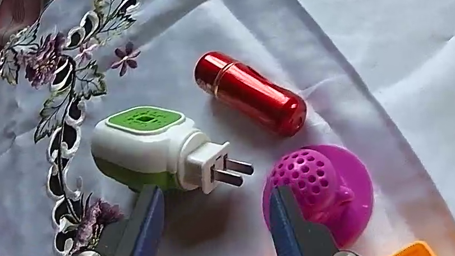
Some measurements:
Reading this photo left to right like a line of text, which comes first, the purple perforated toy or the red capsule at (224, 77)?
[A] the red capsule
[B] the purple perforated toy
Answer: [A]
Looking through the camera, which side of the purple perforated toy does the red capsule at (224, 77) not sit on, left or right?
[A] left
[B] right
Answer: [B]
